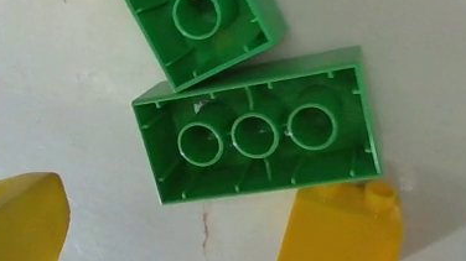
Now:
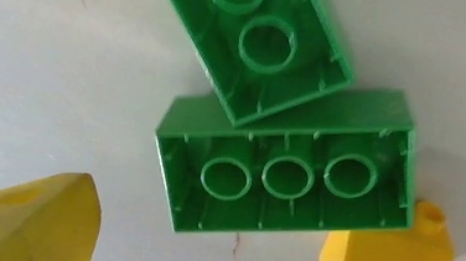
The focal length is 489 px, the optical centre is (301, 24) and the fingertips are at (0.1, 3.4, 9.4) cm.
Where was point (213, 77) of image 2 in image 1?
[154, 49]
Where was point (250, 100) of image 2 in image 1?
[190, 69]
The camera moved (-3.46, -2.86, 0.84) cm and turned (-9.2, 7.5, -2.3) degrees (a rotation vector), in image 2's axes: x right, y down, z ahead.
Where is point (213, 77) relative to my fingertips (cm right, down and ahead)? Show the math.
Match in image 1: (154, 49)
Lens distortion: small
With the camera's turn undone = (154, 49) rotated by (9.2, -7.5, 2.3) degrees = (80, -38)
Shift in x = 80 − 213 = -133 px
Pixels from centre = 80 − 301 = -221 px
Depth = (focal length × move right − pixels from centre × move ahead) / shift = (489 × (-3.46) − (-221) × 0.84) / (-133) = (-1691.94 − (-185.64)) / (-133) = -1506.3 / (-133) = 11.3 cm
Right of the camera = (x − centre x) × depth / focal length = (213 − 301) × 11.3 / 489 = -2.0 cm
Down from the camera = (y − centre y) × depth / focal length = (77 − 24) × 11.3 / 489 = 1.2 cm
From the fingertips = (right, down, depth) − fingertips = (-2.0, 1.2, 11.3) − (0.1, 3.4, 9.4) = (-2.1, -2.2, 1.9) cm
Between the fingers? no
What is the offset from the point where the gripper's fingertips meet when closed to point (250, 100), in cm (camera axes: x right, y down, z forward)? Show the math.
Match in image 1: (190, 69)
Lens distortion: small
With the camera's turn undone = (190, 69) rotated by (9.2, -7.5, 2.3) degrees = (120, -16)
Shift in x = 120 − 250 = -130 px
Pixels from centre = 120 − 301 = -181 px
Depth = (focal length × move right − pixels from centre × move ahead) / shift = (489 × (-3.46) − (-181) × 0.84) / (-130) = (-1691.94 − (-152.04)) / (-130) = -1539.9 / (-130) = 11.8 cm
Right of the camera = (x − centre x) × depth / focal length = (250 − 301) × 11.8 / 489 = -1.2 cm
Down from the camera = (y − centre y) × depth / focal length = (100 − 24) × 11.8 / 489 = 1.8 cm
From the fingertips = (right, down, depth) − fingertips = (-1.2, 1.8, 11.8) − (0.1, 3.4, 9.4) = (-1.3, -1.6, 2.4) cm
Between the fingers? no
